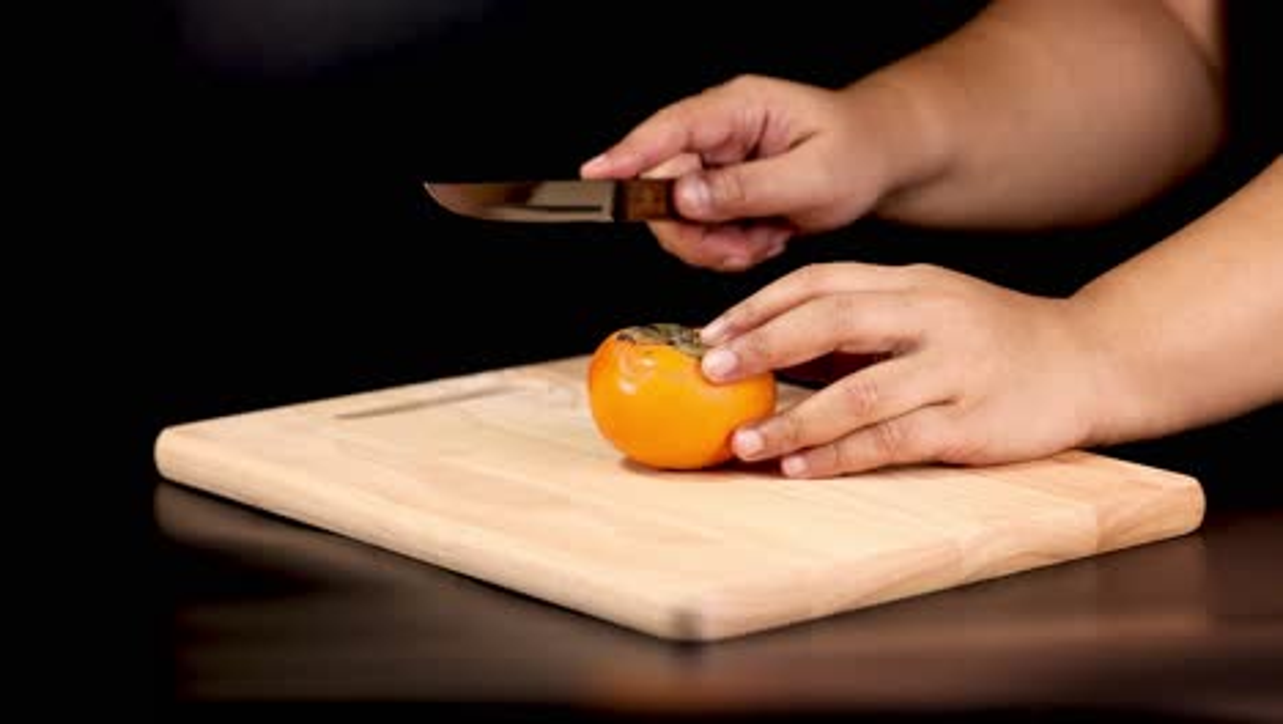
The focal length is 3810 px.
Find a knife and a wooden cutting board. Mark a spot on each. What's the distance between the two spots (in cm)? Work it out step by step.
Knife: at (560, 201), depth ≈ 175.6 cm
Wooden cutting board: at (648, 522), depth ≈ 155.0 cm
Difference in the image plane ≈ 14.5 cm
Depth difference = 175.6 - 155.0 = 20.6 cm
Total distance = √(difference in the image plane² + depth difference²) = √(14.5² + 20.6²) = 25.2 cm
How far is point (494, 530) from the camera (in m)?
1.532
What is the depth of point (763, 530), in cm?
153.6
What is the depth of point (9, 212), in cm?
209.7
